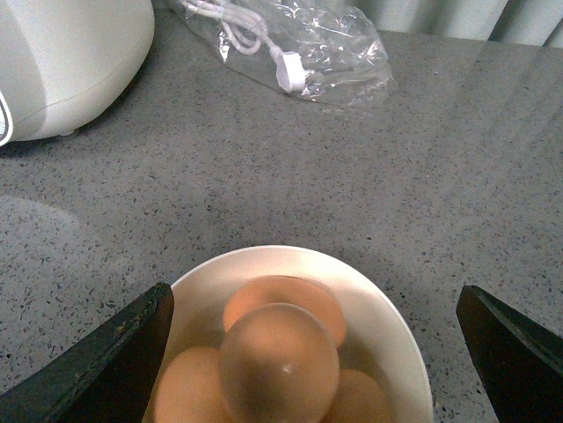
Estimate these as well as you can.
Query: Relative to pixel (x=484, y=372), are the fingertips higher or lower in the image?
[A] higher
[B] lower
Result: A
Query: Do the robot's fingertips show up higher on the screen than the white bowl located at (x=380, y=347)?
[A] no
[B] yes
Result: B
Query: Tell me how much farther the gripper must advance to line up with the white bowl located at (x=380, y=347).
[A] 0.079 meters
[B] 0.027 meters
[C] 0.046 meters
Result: B
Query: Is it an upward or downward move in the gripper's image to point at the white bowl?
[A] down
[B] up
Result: A
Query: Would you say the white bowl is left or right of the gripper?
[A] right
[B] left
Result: A
